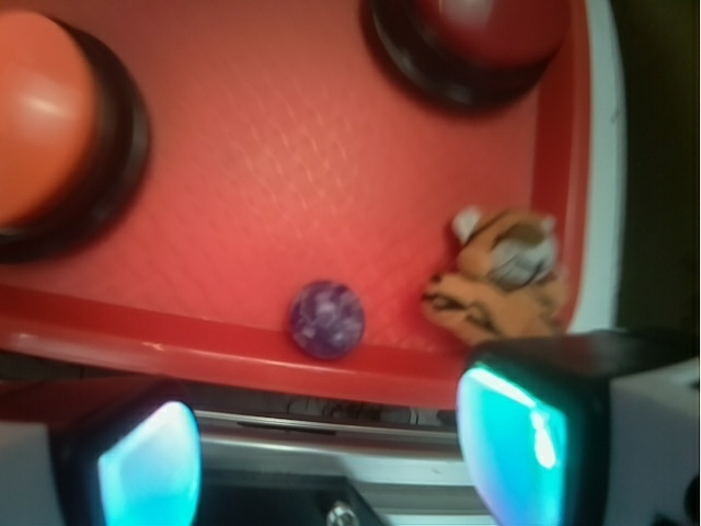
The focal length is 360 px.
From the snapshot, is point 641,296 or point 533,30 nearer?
point 533,30

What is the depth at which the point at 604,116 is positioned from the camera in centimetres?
17.4

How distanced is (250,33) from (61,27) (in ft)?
0.222

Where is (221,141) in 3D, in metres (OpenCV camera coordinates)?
(-0.042, -0.048, 0.135)

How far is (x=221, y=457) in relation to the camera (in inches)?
4.26

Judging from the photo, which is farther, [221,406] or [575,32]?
[575,32]

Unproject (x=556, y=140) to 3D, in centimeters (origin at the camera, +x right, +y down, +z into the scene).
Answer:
(9.9, -5.6, 15.4)

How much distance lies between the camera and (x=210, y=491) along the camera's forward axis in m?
0.097

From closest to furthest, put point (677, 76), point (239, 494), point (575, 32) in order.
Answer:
1. point (239, 494)
2. point (575, 32)
3. point (677, 76)

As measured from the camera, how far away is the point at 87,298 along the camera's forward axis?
12.3 centimetres

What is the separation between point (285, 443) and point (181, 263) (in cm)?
7.1

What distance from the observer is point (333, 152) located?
14.3cm

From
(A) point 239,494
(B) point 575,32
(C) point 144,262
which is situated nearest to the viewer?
(A) point 239,494

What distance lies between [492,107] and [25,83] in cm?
17.3

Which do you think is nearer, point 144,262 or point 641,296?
point 144,262

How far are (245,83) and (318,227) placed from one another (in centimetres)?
6.3

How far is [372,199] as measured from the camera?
0.144m

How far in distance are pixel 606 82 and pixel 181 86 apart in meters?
0.209

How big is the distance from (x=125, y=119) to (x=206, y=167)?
0.100 ft

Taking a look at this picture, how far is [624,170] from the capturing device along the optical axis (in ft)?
0.570

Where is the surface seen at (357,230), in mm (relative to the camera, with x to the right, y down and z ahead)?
(10, -15, 142)

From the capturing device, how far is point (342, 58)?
5.77 inches

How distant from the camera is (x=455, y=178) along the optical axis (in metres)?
0.152
